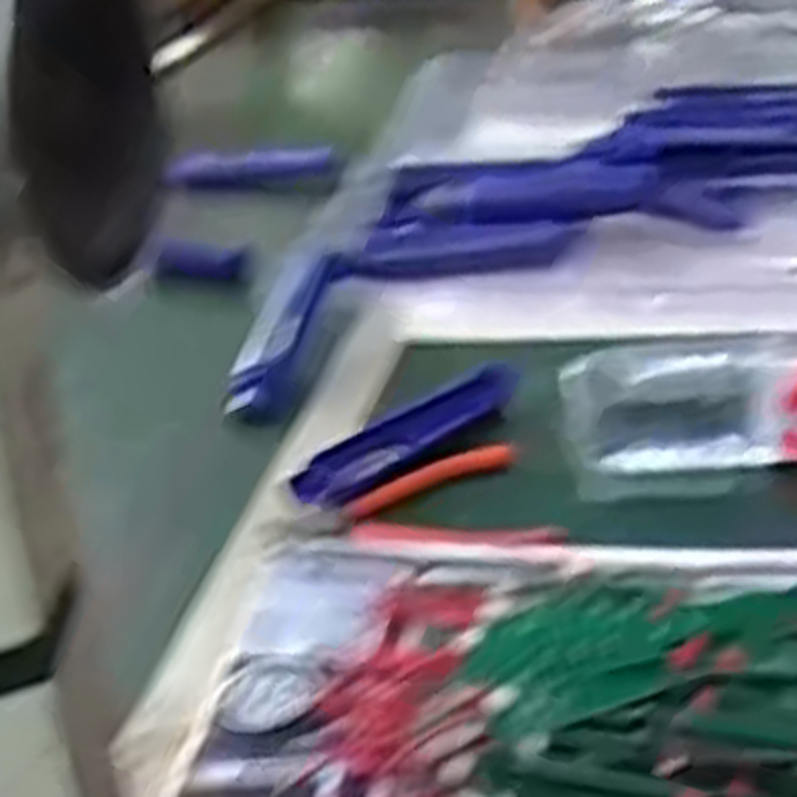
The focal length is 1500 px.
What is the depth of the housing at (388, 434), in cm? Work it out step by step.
Endpoints: (291, 498), (515, 381)
Physical span ≈ 14.2 cm
Apparent span = √((515 − 291)² + (498 − 381)²) = 253 px
Distance = focal length × physical span / apparent span = 1500 × 14.2 / 253 = 84.2 cm
